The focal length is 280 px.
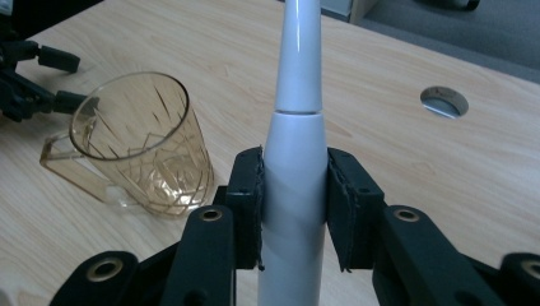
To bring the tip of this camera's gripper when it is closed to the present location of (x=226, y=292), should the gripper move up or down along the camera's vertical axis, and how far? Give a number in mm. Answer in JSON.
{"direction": "down", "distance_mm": 18}

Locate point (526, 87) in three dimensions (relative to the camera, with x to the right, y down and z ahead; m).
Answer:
(0.295, -0.075, 0.315)

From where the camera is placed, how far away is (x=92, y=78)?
0.360 m

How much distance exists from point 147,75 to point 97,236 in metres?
0.144

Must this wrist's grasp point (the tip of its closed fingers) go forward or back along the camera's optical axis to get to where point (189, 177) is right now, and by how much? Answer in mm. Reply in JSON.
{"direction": "forward", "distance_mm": 97}

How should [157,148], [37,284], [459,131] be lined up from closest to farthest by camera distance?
[157,148] → [37,284] → [459,131]

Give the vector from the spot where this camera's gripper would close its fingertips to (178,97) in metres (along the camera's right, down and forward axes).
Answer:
(-0.077, -0.048, 0.095)

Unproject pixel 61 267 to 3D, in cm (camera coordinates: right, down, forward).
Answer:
(-16.8, 9.2, 22.2)

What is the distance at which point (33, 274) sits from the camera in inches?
8.62

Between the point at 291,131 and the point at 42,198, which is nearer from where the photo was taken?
the point at 291,131

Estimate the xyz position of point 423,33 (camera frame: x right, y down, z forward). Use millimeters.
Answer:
(766, -592, 1368)

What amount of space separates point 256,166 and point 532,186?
0.286 meters

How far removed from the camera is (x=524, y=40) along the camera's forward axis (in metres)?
1.305

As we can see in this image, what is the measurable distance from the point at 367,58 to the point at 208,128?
22.3 cm

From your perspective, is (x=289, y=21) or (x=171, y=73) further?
(x=171, y=73)

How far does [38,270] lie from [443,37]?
166.3 cm

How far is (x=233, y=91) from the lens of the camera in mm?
333

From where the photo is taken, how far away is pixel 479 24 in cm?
138.8

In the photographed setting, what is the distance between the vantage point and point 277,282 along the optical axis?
0.097 m

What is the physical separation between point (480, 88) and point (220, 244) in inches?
14.77

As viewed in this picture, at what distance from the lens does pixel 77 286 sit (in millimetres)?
51

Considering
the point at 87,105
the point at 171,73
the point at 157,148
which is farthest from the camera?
the point at 171,73

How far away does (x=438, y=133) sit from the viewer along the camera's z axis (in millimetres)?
283

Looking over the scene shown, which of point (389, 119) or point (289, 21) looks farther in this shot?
point (389, 119)

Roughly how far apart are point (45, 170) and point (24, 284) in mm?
112

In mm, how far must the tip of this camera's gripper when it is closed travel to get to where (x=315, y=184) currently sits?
24

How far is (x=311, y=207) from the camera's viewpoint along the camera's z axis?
90mm
